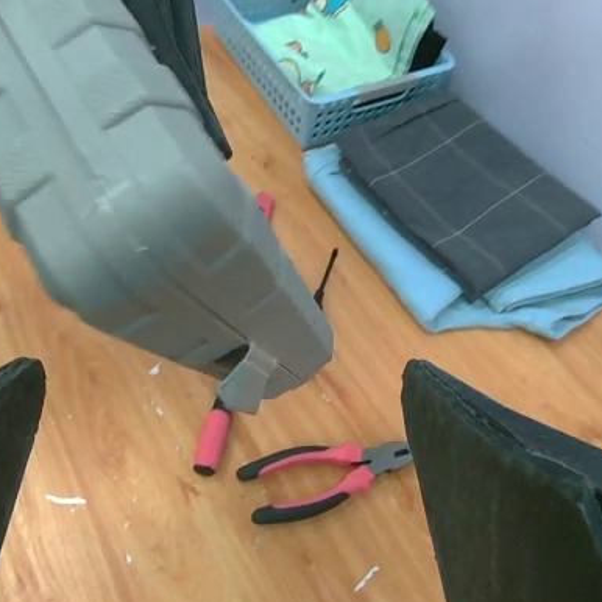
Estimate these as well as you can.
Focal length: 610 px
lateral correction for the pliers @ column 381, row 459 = right
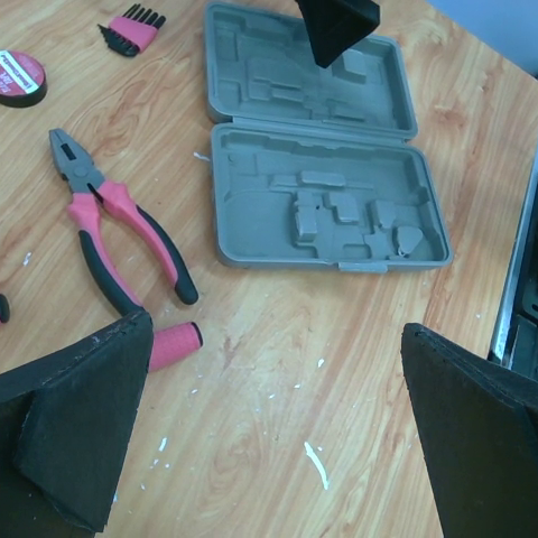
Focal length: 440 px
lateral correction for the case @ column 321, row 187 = right
